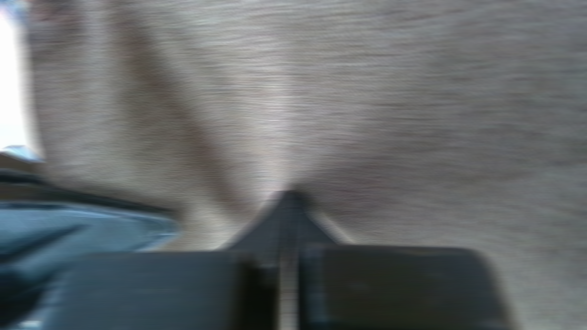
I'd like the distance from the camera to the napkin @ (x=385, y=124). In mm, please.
100 mm

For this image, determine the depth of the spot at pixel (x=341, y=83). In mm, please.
101 mm

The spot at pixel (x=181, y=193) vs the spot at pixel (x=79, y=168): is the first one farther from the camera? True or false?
True

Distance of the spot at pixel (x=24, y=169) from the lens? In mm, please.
115 mm

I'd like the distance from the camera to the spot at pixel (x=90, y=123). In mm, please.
118 mm

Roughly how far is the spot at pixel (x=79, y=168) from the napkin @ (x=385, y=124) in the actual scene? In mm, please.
119 mm

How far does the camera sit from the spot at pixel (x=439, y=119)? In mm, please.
90 mm

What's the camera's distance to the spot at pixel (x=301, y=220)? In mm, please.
103 mm

